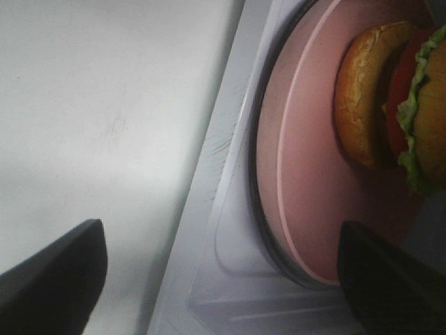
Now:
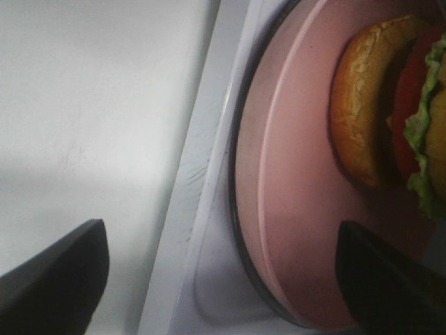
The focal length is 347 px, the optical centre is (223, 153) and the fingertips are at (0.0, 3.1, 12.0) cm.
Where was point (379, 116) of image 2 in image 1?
[376, 104]
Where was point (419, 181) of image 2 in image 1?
[407, 157]
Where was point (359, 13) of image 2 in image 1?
[362, 16]
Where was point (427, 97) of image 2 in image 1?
[416, 87]
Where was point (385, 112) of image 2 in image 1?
[381, 101]
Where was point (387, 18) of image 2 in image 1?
[385, 22]
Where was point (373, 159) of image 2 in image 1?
[369, 142]
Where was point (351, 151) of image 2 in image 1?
[351, 133]
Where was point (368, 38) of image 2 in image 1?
[368, 38]
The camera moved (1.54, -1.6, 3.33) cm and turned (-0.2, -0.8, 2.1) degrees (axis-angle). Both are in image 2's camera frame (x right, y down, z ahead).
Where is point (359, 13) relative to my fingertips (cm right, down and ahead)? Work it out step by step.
In image 1: (362, 16)
Lens distortion: small
Corrected for the turn = (362, 16) rotated by (0.2, 0.8, -2.1) degrees = (363, 9)
Disparity in x = 363 - 359 = 4 px, too small to triangulate
Estimated depth ≈ 21.4 cm
Right of the camera ≈ 8.3 cm
Down from the camera ≈ -8.5 cm
Offset = (right, down, depth) - fingertips = (8.3, -8.5, 21.4) - (0.0, 3.1, 12.0) = (8.3, -11.6, 9.4) cm
Between the fingers? no
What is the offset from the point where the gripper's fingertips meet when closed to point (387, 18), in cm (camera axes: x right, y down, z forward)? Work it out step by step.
In image 1: (385, 22)
Lens distortion: small
Corrected for the turn = (385, 22) rotated by (0.2, 0.8, -2.1) degrees = (386, 14)
Disparity in y = 14 - 18 = -4 px, too small to triangulate
Estimated depth ≈ 22.8 cm
Right of the camera = (x - centre x) · depth / focal length = (387 - 223) · 22.8 / 347 = 10.8 cm
Down from the camera = (y - centre y) · depth / focal length = (18 - 153) · 22.8 / 347 = -8.9 cm
Offset = (right, down, depth) - fingertips = (10.8, -8.9, 22.8) - (0.0, 3.1, 12.0) = (10.8, -12.0, 10.8) cm
Between the fingers? no
